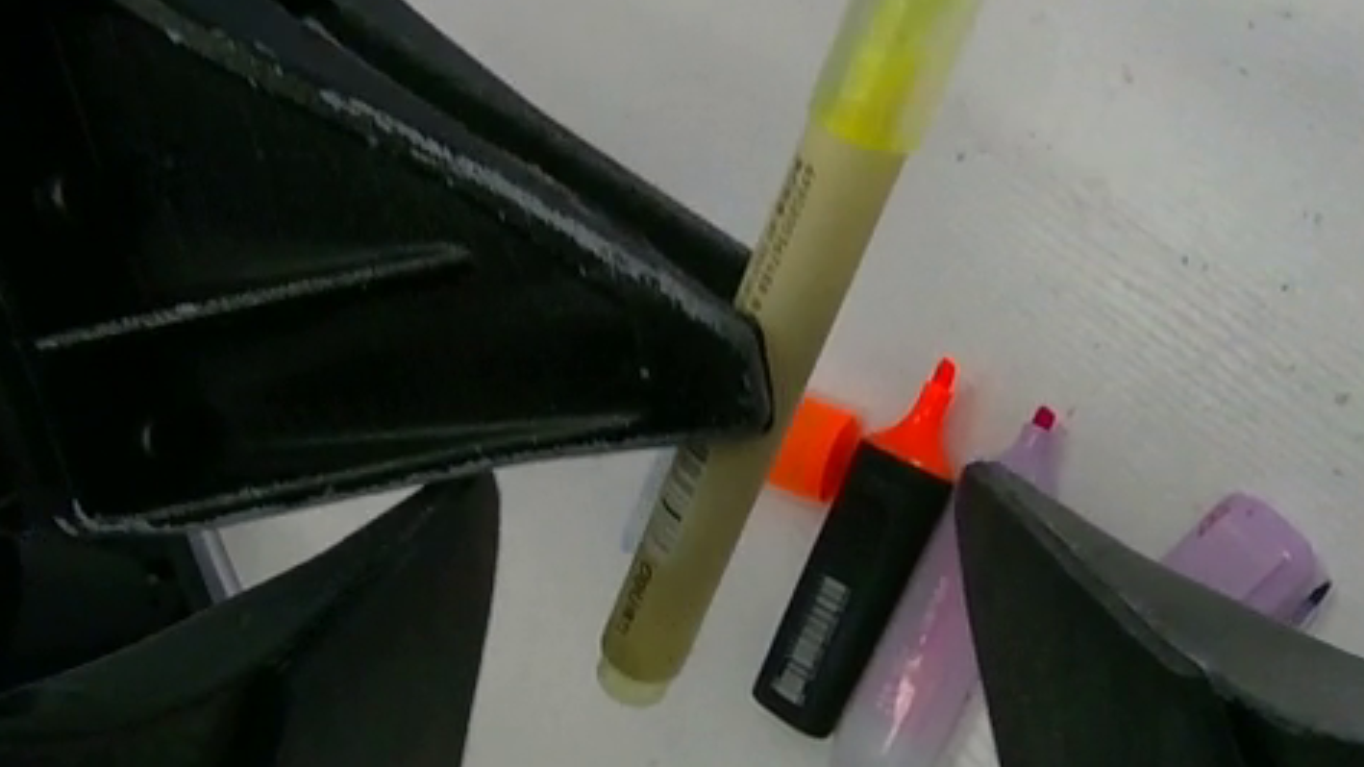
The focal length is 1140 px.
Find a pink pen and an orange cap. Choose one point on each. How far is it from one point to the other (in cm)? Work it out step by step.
Pink pen: at (921, 679), depth ≈ 26.9 cm
Orange cap: at (811, 462), depth ≈ 30.2 cm
Gap across the image ≈ 5.3 cm
Depth gap = 30.2 - 26.9 = 3.3 cm
Total distance = sqrt(gap across the image^2 + depth gap^2) = sqrt(5.3^2 + 3.3^2) = 6.2 cm
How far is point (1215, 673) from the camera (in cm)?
7.8
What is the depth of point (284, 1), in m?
0.133
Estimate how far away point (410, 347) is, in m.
0.120
